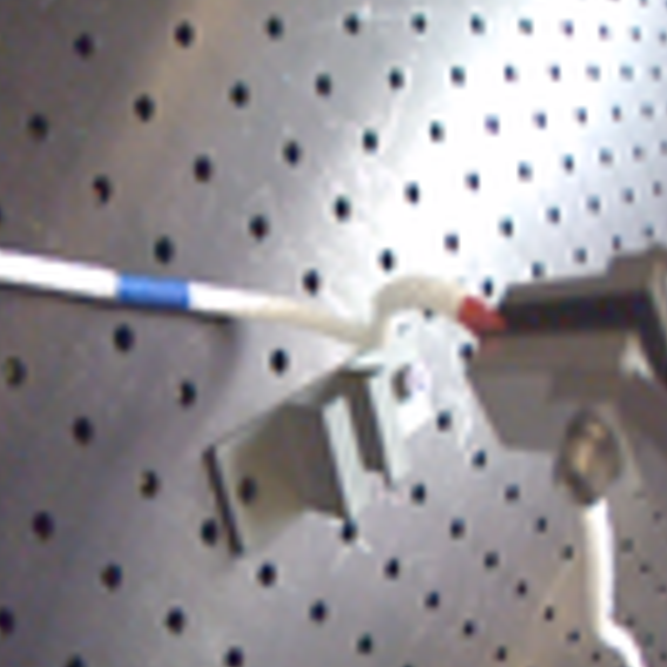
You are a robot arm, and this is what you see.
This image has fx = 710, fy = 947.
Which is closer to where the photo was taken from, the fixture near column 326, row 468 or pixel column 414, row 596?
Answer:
fixture near column 326, row 468
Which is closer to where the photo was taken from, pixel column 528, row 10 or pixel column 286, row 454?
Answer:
pixel column 286, row 454
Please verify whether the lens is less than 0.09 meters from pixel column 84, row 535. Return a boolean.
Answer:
False
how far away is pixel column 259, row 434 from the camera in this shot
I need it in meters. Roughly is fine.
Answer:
0.23
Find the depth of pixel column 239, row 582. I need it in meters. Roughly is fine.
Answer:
0.23
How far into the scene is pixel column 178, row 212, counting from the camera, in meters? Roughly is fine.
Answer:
0.22
